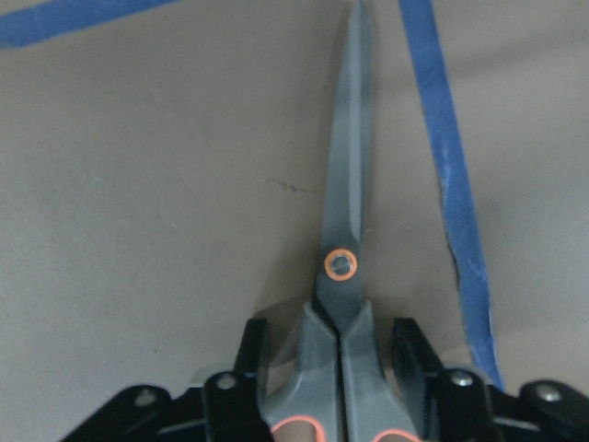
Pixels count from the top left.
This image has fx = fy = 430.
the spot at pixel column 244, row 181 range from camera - 143 millimeters.
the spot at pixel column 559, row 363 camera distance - 159 millimeters.
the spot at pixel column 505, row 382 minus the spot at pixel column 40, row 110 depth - 24 millimeters.
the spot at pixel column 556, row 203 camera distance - 147 millimeters.
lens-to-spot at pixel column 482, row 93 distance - 139 millimeters.
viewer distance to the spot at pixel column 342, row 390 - 146 millimeters.
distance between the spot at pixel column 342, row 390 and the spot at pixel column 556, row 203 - 97 millimeters.
